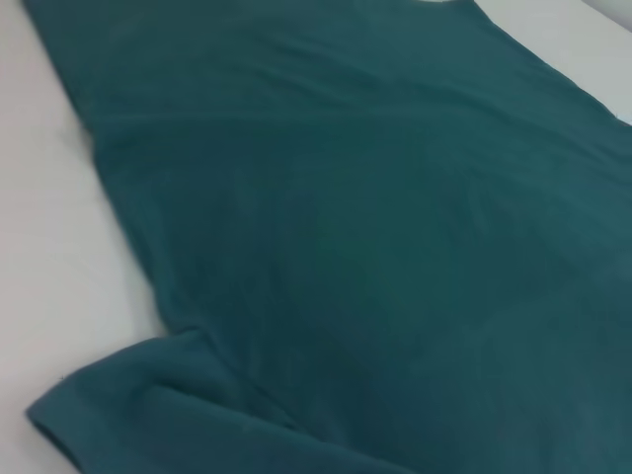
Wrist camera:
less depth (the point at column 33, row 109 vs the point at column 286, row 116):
point at column 33, row 109
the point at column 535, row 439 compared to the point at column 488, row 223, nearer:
point at column 535, row 439
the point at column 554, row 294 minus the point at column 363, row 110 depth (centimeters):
-11.8
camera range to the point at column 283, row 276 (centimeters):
33.2
